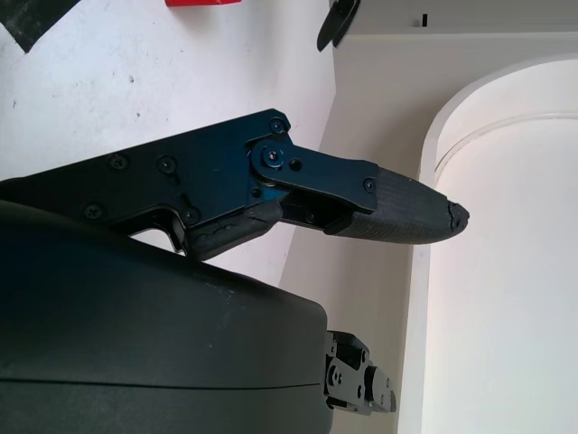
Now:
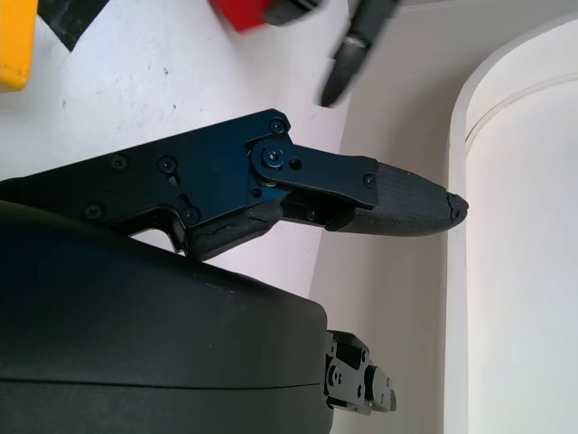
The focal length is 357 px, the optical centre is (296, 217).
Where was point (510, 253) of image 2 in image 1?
[471, 279]
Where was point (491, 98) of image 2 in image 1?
[463, 128]
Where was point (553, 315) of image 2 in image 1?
[506, 341]
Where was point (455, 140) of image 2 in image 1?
[425, 166]
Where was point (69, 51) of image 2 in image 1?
[25, 52]
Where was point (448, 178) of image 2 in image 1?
hidden
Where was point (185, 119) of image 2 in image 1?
[149, 128]
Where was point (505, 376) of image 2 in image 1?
[459, 399]
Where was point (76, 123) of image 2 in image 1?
[26, 124]
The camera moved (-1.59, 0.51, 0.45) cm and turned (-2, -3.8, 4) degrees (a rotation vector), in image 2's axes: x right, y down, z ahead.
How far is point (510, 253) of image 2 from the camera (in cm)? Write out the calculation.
Same point in image 1: (471, 279)
Lens distortion: small
With the camera's turn undone = (471, 279) rotated by (2, 3.8, -4) degrees = (504, 255)
Parallax in x = 504 - 510 = -6 px, too small to triangulate
Estimated depth ≈ 98.5 cm
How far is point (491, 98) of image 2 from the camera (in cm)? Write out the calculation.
Same point in image 1: (463, 128)
Lens distortion: small
With the camera's turn undone = (463, 128) rotated by (2, 3.8, -4) degrees = (487, 99)
Parallax in x = 487 - 491 = -4 px, too small to triangulate
Estimated depth ≈ 128.1 cm
